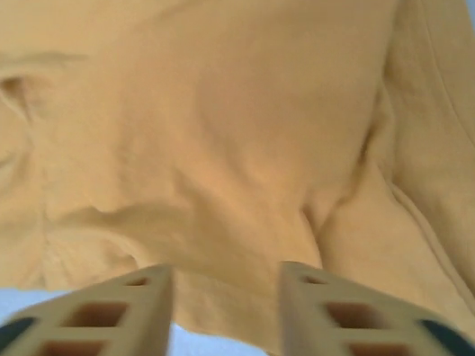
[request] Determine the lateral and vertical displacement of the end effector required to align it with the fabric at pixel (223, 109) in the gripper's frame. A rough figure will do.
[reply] left by 0 centimeters, up by 1 centimeter
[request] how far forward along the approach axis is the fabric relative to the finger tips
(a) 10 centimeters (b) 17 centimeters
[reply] a
